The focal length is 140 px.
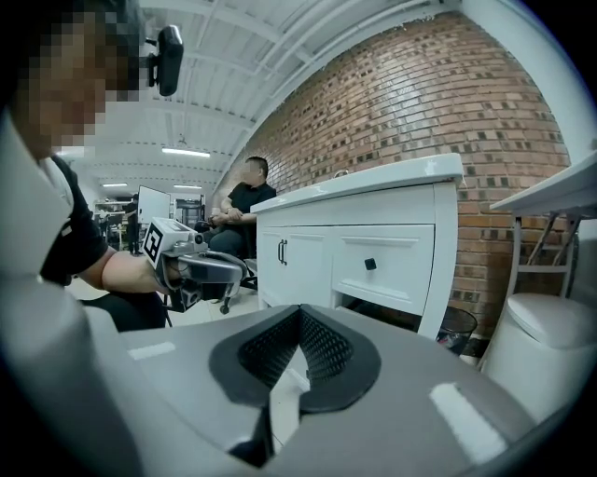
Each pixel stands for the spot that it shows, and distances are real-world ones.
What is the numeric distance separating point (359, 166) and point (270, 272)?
90.8 cm

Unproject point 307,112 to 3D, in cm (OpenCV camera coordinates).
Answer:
(8.5, -132.8, 121.4)

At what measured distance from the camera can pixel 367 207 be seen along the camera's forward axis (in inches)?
14.56

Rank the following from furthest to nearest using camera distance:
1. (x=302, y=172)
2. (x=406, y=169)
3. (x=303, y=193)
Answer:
(x=302, y=172) > (x=303, y=193) > (x=406, y=169)

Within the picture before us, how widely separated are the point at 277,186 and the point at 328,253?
1.452m

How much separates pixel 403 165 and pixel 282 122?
1.991 meters

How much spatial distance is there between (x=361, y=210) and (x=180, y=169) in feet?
18.706

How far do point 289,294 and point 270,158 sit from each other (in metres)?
1.866

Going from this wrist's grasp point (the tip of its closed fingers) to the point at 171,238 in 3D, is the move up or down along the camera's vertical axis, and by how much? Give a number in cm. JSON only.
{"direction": "up", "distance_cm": 4.8}

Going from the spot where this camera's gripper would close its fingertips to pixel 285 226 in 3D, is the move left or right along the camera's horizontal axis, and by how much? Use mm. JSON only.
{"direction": "left", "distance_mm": 59}

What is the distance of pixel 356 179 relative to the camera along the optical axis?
354 millimetres

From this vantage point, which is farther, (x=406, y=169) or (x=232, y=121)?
(x=232, y=121)

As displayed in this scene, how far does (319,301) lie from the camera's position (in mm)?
523

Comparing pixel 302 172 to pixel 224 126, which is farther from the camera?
pixel 224 126

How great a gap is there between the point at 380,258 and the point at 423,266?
0.372 ft

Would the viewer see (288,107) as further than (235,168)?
No

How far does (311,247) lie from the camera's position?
21.80 inches

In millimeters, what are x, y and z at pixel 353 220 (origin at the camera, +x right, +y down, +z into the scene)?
(164, -48, 411)

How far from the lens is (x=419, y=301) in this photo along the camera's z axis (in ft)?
0.858

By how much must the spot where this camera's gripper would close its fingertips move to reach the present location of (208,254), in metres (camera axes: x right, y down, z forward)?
(-0.157, -0.019, 0.120)

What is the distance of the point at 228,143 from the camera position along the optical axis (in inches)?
123.39

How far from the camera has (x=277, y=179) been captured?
1697 mm

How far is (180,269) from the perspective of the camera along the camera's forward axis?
177 mm

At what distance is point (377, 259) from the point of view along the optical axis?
0.354m

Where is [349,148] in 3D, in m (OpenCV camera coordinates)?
(0.367, -0.644, 0.902)

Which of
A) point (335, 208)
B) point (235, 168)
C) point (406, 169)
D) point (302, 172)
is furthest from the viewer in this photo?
point (235, 168)

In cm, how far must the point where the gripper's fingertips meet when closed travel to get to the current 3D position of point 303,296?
53.7
